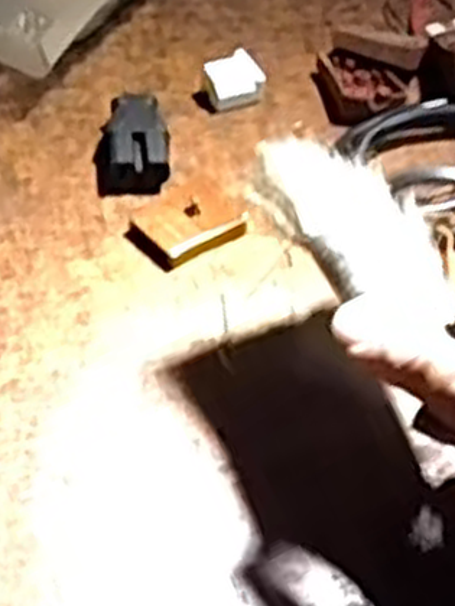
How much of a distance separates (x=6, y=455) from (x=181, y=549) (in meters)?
0.067

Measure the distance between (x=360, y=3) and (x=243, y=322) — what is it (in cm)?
22.3

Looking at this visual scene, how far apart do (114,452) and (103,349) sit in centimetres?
4.4

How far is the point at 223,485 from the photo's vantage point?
13.70 inches

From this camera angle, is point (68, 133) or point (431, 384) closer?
point (431, 384)

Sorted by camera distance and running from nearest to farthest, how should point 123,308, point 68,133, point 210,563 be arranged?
1. point 210,563
2. point 123,308
3. point 68,133

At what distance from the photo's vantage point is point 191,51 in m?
0.510

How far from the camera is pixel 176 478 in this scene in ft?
1.151

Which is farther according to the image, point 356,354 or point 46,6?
point 46,6

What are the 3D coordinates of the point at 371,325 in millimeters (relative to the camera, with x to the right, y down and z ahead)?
(40, 6, 298)

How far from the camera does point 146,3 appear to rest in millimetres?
530

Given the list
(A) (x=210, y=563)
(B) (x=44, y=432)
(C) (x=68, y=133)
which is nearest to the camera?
(A) (x=210, y=563)

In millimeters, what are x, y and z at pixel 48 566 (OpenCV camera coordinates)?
(-54, 80, 330)

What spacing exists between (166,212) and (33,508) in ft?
0.439

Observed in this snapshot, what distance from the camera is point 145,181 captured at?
0.440m

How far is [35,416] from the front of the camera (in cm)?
36.7

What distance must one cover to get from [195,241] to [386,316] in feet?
0.425

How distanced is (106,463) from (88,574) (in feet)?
0.133

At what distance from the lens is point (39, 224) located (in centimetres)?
42.6

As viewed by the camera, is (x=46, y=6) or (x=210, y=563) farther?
(x=46, y=6)

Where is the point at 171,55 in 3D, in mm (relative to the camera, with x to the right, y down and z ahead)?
(-25, -113, 504)

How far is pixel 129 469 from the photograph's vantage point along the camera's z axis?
355 millimetres

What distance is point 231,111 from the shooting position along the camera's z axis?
0.480 m
